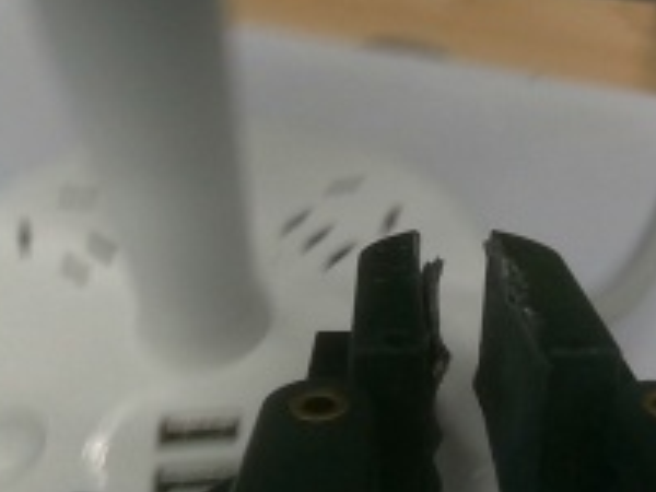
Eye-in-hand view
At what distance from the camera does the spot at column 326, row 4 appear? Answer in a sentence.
Measured from the camera, the spot at column 326, row 4 is 0.301 m away.
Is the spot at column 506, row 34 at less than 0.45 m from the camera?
Yes.
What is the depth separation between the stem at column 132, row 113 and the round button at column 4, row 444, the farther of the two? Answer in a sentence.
How much farther the round button at column 4, row 444 is than the stem at column 132, row 113 from the camera: 0.029 m.
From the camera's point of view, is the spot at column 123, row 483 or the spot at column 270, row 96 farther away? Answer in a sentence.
In terms of distance to the camera, between the spot at column 270, row 96 and the spot at column 123, row 483 the larger belongs to the spot at column 270, row 96.
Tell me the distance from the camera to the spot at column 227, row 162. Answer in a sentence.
From the lens, the spot at column 227, row 162 is about 0.101 m away.
